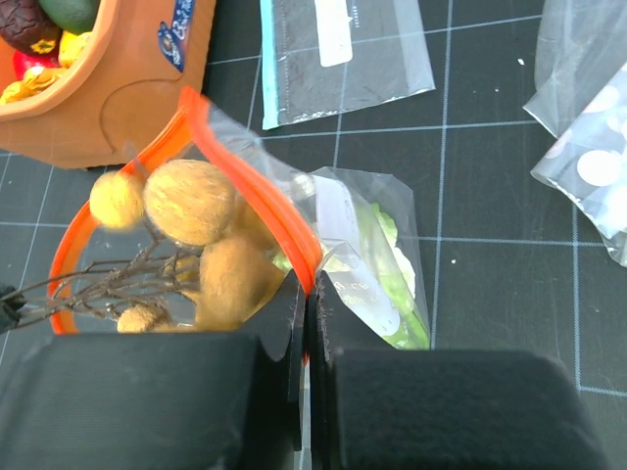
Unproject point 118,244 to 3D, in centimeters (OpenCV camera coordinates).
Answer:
(-23.9, 1.2, 46.2)

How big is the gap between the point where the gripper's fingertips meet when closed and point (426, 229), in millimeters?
220

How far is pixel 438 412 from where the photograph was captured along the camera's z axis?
0.031 metres

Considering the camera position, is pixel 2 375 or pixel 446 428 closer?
pixel 446 428

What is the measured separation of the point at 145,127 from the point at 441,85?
29.6 centimetres

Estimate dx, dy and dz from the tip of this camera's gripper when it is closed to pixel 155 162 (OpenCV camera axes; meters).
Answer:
(-0.063, -0.048, 0.008)

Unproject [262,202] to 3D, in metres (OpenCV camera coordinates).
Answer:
(-0.015, -0.009, 0.112)

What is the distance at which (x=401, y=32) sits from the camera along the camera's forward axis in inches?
15.59

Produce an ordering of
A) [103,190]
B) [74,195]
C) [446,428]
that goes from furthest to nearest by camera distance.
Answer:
[74,195], [103,190], [446,428]

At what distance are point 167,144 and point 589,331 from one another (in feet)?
1.033

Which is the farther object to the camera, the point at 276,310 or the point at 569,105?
the point at 569,105

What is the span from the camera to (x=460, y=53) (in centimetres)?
36.9

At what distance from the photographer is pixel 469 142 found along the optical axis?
347 millimetres

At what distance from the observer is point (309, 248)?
114 millimetres

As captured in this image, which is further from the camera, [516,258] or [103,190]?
[516,258]

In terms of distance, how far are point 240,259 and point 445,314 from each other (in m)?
0.249

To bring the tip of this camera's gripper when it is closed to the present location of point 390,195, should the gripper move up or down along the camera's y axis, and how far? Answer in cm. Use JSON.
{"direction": "up", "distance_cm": 5.4}

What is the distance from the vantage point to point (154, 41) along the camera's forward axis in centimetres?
36.0

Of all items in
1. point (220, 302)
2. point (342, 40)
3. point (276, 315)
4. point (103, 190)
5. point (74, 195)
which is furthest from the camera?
point (74, 195)

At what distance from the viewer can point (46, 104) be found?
301 millimetres

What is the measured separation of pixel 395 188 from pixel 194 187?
27.0cm

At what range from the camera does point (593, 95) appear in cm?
29.0

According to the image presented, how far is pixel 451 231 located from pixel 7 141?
445mm

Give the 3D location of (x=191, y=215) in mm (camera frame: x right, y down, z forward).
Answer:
(-37, -6, 115)

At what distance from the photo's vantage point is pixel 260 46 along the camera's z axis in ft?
1.502

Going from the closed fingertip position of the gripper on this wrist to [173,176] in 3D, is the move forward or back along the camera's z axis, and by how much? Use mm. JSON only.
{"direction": "back", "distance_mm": 32}

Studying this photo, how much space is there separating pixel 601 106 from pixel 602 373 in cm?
19.7
